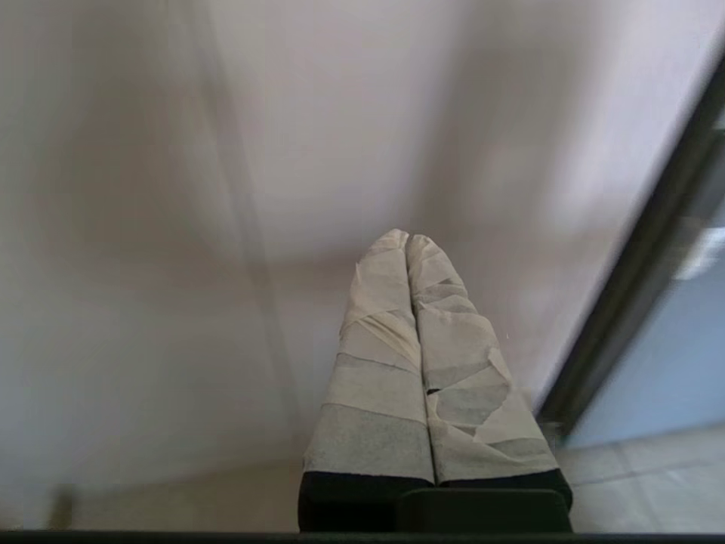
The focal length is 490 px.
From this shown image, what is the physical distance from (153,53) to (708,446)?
133.7 centimetres

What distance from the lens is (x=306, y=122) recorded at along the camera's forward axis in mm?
499

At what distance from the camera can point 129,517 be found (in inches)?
39.47

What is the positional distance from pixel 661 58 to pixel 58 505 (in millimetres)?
1224

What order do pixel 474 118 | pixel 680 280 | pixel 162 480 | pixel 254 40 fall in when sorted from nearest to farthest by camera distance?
1. pixel 254 40
2. pixel 474 118
3. pixel 680 280
4. pixel 162 480

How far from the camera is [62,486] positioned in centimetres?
97.6

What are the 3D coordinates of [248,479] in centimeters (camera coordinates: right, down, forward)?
(-24.6, 44.5, 105.9)

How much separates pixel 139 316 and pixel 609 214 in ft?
2.144

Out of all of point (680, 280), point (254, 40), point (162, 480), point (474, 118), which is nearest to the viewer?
point (254, 40)

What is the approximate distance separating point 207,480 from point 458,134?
2.958ft

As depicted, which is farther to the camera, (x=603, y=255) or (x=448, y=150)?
(x=603, y=255)

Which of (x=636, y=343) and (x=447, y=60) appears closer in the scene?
(x=447, y=60)

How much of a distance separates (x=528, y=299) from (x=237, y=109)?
541 mm

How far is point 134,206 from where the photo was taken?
53.5 cm

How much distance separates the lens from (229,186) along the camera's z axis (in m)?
0.540

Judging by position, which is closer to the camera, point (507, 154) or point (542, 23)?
point (542, 23)

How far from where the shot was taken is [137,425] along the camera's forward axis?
863mm

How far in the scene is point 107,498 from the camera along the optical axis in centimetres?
103.1

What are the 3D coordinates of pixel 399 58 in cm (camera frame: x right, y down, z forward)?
(3.5, -20.1, 46.9)

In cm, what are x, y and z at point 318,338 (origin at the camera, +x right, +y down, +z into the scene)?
(-7.0, 10.3, 77.3)

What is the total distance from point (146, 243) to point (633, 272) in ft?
2.306

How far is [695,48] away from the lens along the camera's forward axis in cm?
51.8

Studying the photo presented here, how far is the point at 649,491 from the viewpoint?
106.9cm
